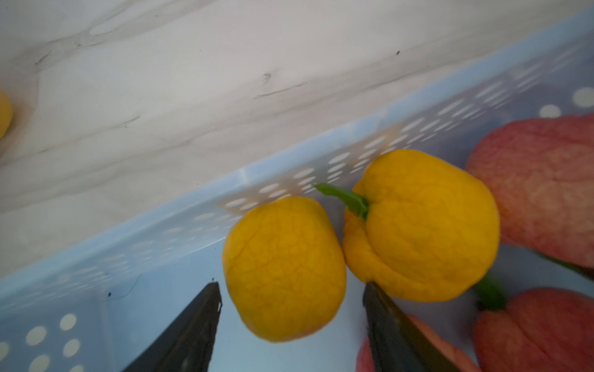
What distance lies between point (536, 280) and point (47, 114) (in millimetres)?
376

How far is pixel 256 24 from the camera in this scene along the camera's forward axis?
170 millimetres

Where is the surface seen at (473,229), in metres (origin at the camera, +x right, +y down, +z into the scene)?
(0.065, 0.017, 0.073)

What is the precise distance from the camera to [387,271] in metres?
0.087

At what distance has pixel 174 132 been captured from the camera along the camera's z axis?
166 mm

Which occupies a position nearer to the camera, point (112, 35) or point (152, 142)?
point (152, 142)

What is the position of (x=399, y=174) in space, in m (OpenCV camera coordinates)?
(0.045, -0.001, 0.084)

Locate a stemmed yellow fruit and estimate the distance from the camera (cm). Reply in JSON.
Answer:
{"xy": [421, 226], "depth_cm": 7.6}

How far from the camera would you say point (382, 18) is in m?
0.154

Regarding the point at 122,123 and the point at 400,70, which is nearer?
the point at 400,70

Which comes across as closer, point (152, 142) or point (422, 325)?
point (422, 325)

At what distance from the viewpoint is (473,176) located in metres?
0.085

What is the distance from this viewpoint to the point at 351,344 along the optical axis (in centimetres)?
12.0

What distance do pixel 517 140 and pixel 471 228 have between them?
1.77 inches

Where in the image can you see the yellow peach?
(284, 269)

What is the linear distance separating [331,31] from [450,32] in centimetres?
8.3

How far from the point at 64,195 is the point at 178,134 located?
11.0 centimetres

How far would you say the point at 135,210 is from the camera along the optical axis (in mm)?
161

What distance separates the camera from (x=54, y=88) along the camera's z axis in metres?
0.193
